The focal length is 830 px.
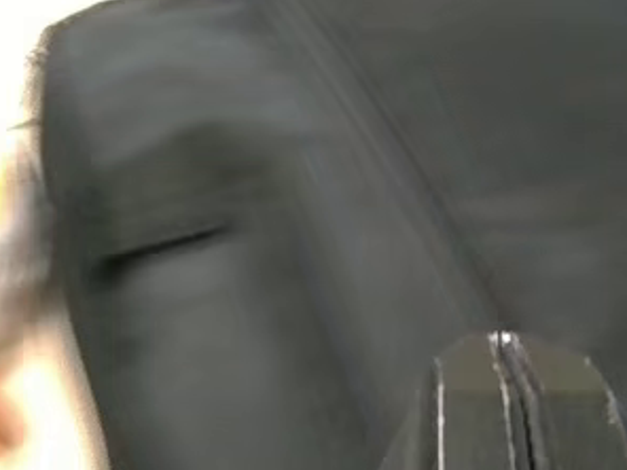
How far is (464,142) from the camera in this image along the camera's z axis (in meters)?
0.29

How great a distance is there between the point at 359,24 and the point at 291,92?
5.0 centimetres

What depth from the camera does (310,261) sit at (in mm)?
254

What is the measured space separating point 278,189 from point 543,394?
0.673 ft

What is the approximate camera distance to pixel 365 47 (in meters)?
0.33

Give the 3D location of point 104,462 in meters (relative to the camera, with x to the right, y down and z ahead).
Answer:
(-0.053, 0.058, 0.216)

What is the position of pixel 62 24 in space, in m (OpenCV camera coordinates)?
(-0.094, -0.080, 0.335)

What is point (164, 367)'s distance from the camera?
0.23 meters

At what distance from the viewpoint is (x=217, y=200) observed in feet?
0.89

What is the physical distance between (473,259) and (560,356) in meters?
0.17

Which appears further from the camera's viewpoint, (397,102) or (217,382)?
(397,102)

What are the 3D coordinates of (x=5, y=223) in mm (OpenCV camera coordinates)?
(-93, -3, 269)

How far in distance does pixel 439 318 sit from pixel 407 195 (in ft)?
0.17

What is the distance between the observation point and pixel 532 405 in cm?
7.3

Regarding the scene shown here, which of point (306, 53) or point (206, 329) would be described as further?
point (306, 53)

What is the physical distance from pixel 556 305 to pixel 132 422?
4.80 inches

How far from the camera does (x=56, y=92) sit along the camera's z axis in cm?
30.8

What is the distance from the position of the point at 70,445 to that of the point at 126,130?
0.12 metres

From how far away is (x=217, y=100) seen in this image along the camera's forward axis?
30.5 cm

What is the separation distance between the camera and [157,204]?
0.27 metres

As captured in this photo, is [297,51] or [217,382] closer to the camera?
[217,382]
